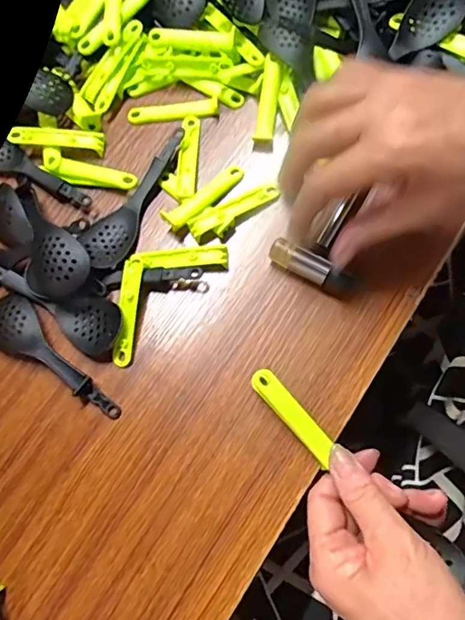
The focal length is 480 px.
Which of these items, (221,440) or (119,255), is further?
(119,255)

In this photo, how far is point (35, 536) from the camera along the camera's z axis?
32.1 centimetres

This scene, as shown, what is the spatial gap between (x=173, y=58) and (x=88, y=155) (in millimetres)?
105

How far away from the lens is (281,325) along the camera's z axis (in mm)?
347

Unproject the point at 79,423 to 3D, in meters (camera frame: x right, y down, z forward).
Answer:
(-0.107, 0.080, 0.339)

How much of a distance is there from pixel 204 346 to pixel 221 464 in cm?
8.2

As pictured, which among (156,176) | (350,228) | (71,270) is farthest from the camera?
(156,176)

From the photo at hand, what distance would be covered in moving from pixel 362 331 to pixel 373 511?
0.118m

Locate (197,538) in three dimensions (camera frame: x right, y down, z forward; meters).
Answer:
(-0.023, 0.147, 0.309)

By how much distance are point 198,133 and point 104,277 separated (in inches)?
5.61

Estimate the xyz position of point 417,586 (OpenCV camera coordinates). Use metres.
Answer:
(0.097, 0.145, 0.253)

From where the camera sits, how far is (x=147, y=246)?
0.373 meters

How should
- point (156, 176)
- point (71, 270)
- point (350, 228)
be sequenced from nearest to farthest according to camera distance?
point (350, 228)
point (71, 270)
point (156, 176)

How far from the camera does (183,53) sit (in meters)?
0.404

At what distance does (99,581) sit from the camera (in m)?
0.310

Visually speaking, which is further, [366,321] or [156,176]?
[156,176]

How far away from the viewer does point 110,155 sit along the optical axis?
1.323ft

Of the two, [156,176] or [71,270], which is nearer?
[71,270]

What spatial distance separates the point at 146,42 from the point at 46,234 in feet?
0.623

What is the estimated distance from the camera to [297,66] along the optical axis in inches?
14.87

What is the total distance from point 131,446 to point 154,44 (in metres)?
0.325

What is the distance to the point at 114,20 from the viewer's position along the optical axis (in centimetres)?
39.3

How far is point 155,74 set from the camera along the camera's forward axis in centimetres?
40.2
